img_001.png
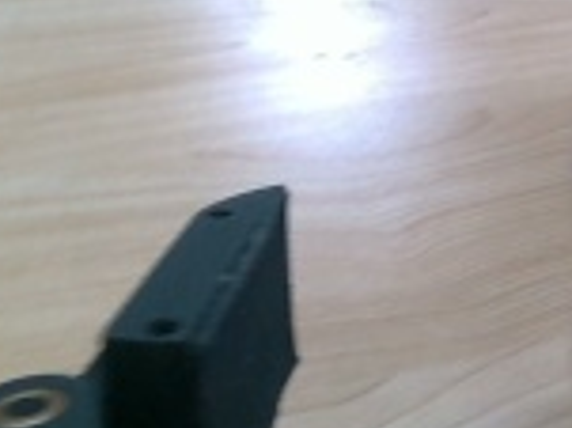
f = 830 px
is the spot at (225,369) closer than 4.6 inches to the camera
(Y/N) Y
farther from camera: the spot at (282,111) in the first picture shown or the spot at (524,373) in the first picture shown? The spot at (282,111) in the first picture shown is further away.
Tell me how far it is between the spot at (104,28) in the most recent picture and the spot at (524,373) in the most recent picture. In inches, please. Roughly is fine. roughly 8 inches
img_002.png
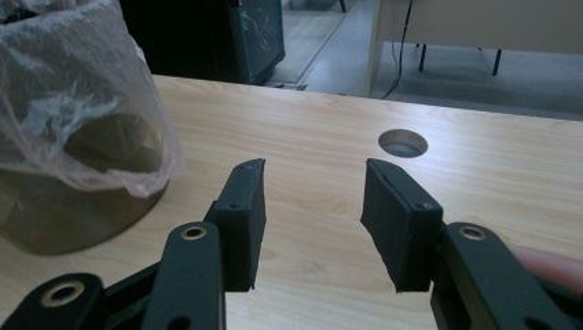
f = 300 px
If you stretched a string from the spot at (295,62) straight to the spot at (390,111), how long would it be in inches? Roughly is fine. About 70 inches.
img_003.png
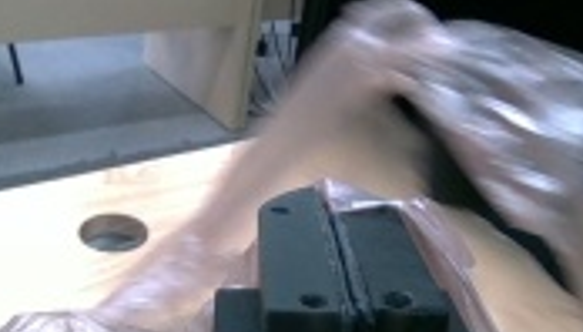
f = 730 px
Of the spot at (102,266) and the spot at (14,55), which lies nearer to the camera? That would be the spot at (102,266).
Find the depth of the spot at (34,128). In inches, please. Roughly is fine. 79 inches from the camera.
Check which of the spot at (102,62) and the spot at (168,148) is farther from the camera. the spot at (102,62)
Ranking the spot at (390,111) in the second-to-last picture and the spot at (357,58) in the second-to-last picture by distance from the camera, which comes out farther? My answer is the spot at (357,58) in the second-to-last picture.
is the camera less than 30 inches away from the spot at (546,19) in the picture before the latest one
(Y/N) N
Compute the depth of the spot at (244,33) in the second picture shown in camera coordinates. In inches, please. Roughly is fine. That's 58 inches.
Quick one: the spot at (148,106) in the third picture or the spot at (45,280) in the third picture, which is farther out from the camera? My answer is the spot at (148,106) in the third picture.
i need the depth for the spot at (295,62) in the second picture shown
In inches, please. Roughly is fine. Looks like 80 inches.
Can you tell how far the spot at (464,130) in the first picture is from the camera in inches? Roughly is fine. Maybe 11 inches.
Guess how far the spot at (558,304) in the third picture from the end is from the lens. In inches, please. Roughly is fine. It's roughly 9 inches from the lens.
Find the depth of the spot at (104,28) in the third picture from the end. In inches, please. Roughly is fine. About 13 inches from the camera.
